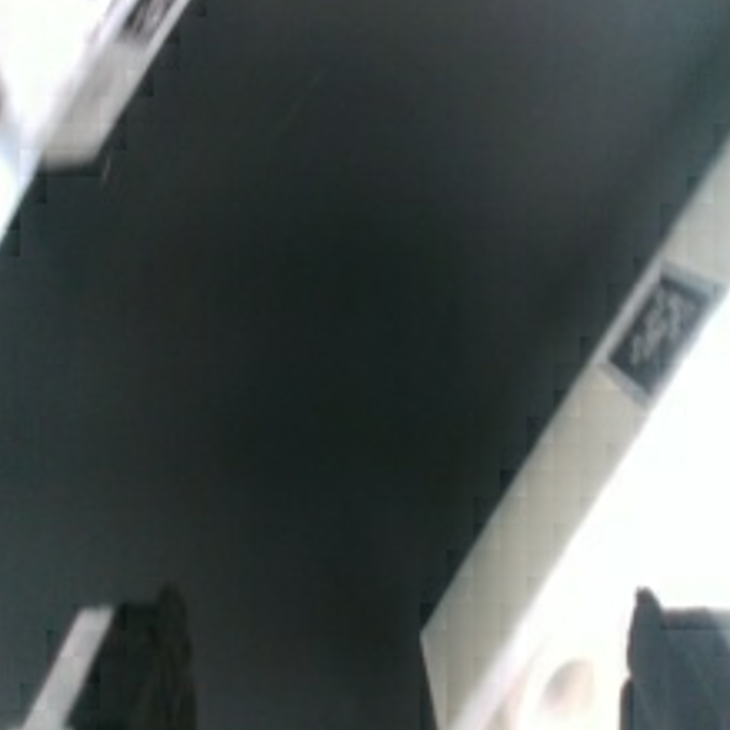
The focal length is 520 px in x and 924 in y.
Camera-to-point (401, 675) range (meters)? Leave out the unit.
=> 0.165
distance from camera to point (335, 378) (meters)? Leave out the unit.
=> 0.150
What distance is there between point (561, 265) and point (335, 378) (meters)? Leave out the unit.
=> 0.067
